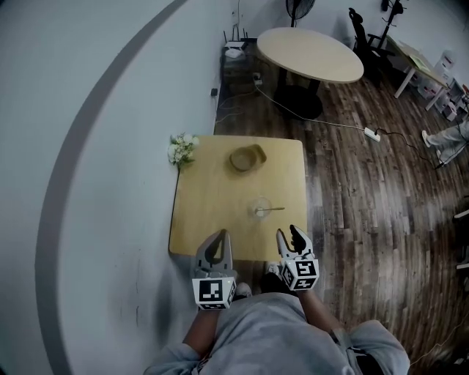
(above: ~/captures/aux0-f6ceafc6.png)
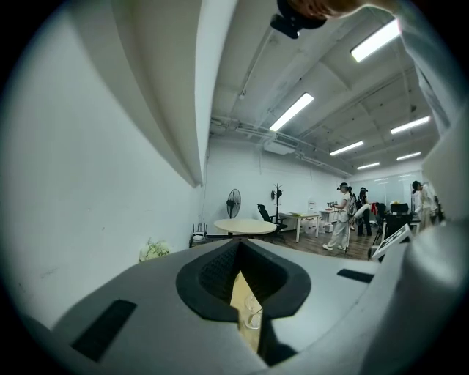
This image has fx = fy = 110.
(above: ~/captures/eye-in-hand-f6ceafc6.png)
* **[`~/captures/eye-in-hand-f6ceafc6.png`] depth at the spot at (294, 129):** 3.00 m
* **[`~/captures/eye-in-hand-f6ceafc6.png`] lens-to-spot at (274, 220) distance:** 3.36 m
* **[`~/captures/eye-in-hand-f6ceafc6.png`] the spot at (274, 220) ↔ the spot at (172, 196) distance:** 3.30 m
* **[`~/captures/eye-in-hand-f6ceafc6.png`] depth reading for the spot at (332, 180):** 4.61 m
